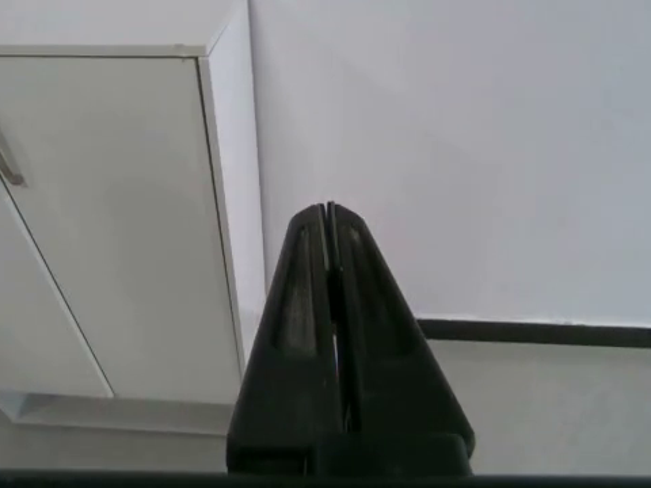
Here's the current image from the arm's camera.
Prompt: distance camera the point at (25,439)
Use cm. Tell me briefly.
Response: Depth: 91.4 centimeters.

Prompt: I wonder if the point at (528,183) is further away from the camera than the point at (23,405).
Response: No.

Prompt: Guess how far the point at (590,195) is from the lens. Use cm. Tell me briefly.
Response: Approximately 79.8 centimeters.

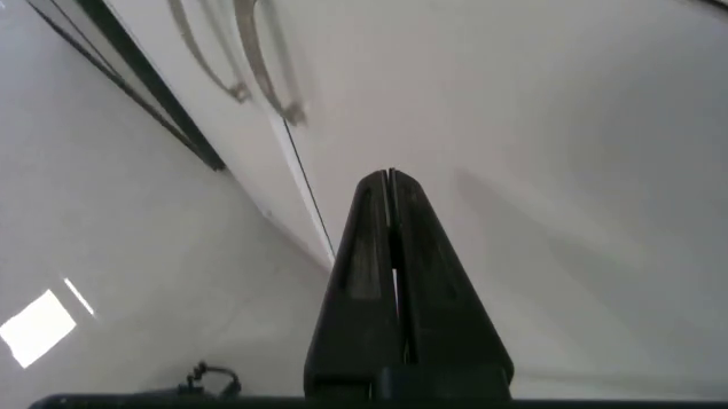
Prompt: distance camera the point at (161,132)
Use cm. Tell me briefly.
Response: Depth: 110.8 centimeters.

Prompt: Guess how far the point at (84,290) is from the lens. Use cm. Tell me briefly.
Response: Approximately 95.6 centimeters.

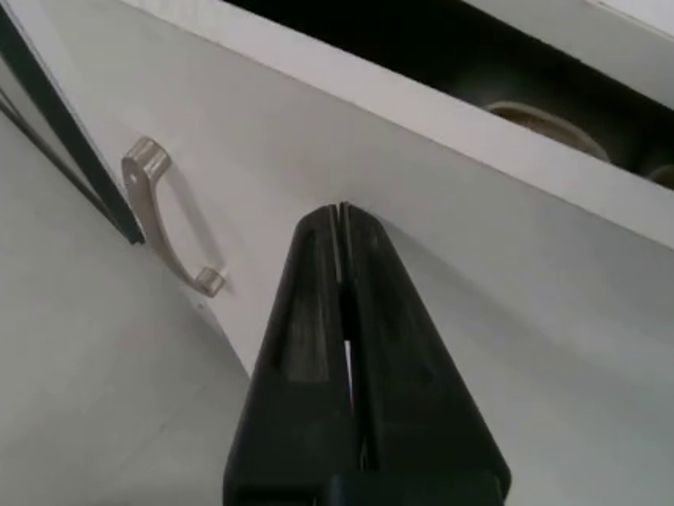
Prompt: distance camera the point at (13,387)
Use cm. Tell me briefly.
Response: Depth: 92.3 centimeters.

Prompt: Guess how far the point at (3,426) is from the lens. Use cm. Tell me briefly.
Response: Approximately 89.4 centimeters.

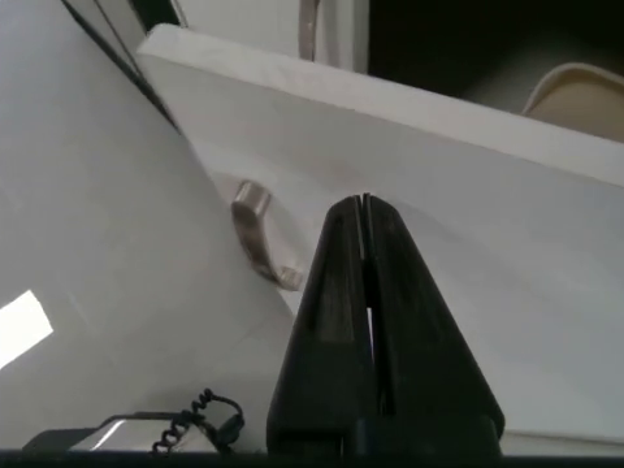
Prompt: distance camera the glossy pale floor seen at (35,196)
Use cm. Tell me briefly.
Response: Depth: 118.5 centimeters.

Prompt: Guess how far the point at (169,254) is from the lens. Use cm. Tell me briefly.
Response: Approximately 105.7 centimeters.

